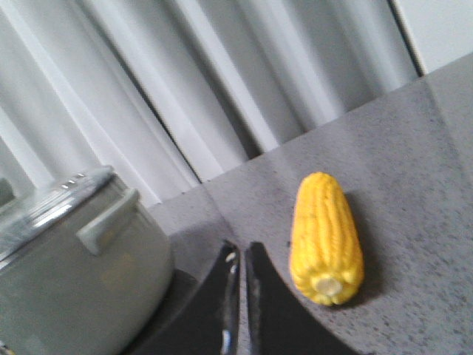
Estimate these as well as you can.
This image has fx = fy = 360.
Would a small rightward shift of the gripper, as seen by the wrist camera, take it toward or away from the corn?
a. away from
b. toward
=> b
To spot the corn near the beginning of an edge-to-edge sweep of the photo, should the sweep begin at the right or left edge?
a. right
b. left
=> a
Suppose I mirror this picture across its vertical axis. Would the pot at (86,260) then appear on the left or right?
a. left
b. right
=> b
